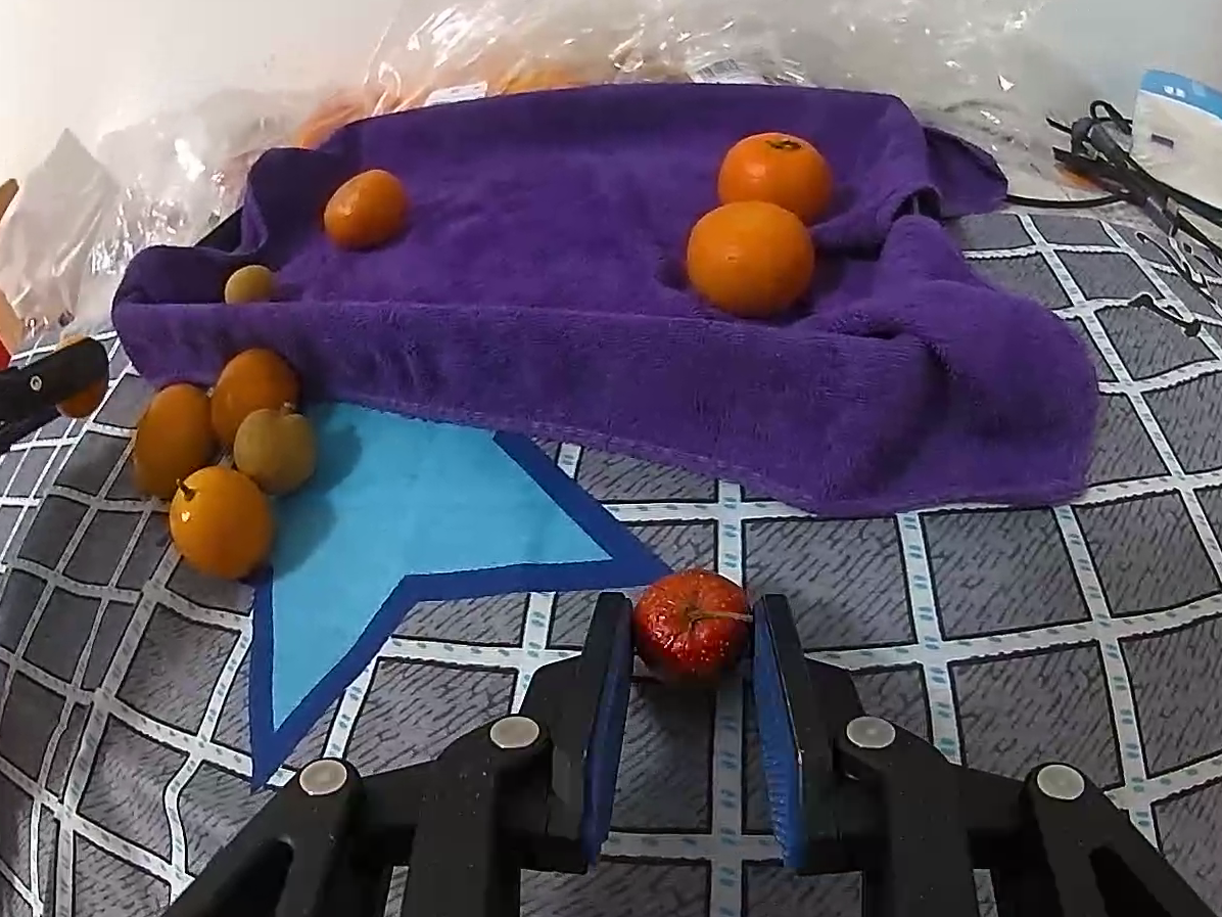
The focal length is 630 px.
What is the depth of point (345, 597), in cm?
14.1
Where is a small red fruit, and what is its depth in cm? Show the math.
Location: (691, 624)
Edges: (680, 680), (699, 569)
Apparent span = sqrt((699 - 680)^2 + (680 - 569)^2) = 113 px
Physical span: about 2.1 cm
Distance from the camera = focal length * physical span / apparent span = 630 * 2.1 / 113 = 11.7 cm
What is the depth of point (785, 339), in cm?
13.3
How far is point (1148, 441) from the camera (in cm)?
14.8
